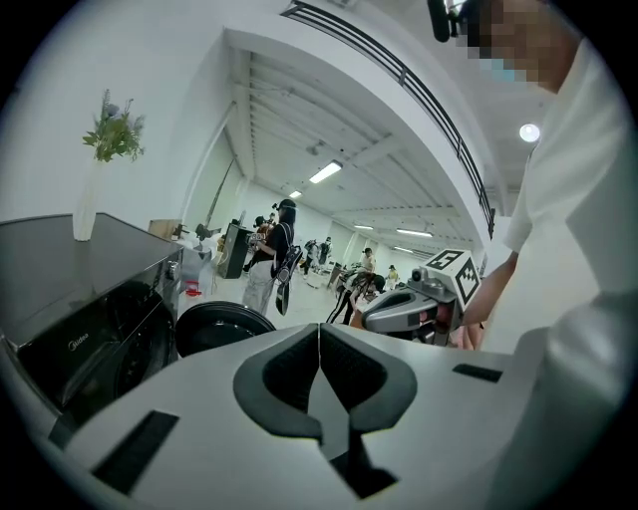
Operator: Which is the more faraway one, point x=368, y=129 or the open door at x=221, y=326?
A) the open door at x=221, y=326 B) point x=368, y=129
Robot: B
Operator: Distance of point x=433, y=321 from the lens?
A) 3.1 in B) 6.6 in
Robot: B
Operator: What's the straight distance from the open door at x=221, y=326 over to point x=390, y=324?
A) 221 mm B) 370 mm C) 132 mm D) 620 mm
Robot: D
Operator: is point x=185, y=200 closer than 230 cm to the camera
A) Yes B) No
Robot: A
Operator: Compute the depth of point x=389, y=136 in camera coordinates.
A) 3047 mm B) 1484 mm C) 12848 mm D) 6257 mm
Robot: B
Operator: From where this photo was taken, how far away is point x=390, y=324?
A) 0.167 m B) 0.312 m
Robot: A
